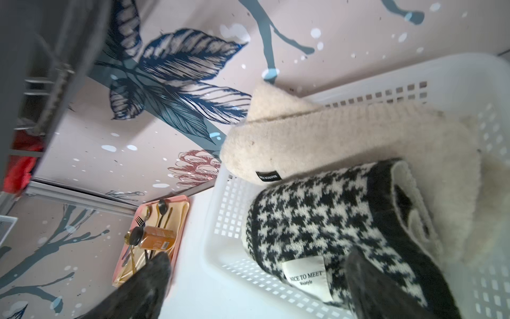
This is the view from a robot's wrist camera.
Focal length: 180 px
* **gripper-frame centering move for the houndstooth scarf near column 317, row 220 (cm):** right by 6.7; down by 5.3
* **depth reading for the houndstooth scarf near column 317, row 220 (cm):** 19.1
